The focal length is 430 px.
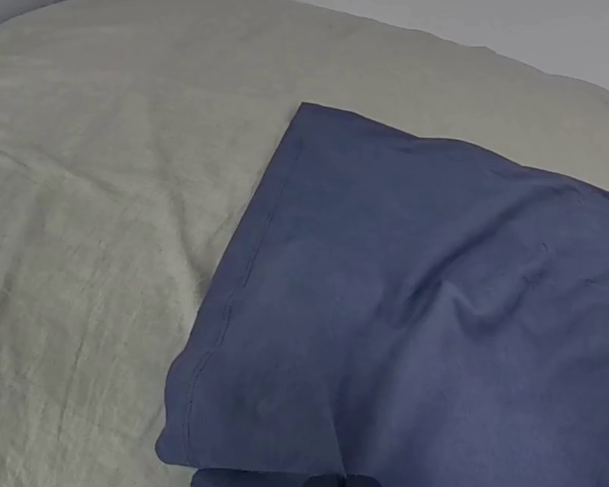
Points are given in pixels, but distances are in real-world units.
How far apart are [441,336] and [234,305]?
132 millimetres

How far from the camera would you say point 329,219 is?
33.8cm

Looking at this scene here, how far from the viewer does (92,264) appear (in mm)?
278

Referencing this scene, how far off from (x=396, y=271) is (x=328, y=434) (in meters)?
0.14

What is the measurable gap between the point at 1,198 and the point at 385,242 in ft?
1.07

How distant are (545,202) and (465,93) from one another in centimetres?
29.2

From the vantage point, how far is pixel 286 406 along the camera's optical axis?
21.7 cm

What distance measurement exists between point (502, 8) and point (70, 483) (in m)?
1.19

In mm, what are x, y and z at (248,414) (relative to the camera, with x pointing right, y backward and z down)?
(-30, -211, 88)

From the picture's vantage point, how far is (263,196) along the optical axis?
0.35m

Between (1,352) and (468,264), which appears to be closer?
(1,352)

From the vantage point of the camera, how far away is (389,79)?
23.55 inches

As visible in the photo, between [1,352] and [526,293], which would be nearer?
[1,352]

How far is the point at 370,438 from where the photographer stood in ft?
0.69

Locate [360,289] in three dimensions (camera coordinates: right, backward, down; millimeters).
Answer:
(37, -286, 30)

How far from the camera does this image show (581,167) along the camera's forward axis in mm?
501

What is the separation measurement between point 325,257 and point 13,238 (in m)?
0.24

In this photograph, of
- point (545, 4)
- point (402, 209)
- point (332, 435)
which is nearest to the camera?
point (332, 435)

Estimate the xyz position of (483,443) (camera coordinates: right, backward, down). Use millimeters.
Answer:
(101, -214, 113)

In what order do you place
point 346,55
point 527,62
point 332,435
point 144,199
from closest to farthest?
point 332,435
point 144,199
point 346,55
point 527,62

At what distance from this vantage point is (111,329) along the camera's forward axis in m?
0.24

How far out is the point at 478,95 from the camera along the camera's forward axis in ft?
2.06

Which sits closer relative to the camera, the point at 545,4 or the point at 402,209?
the point at 402,209
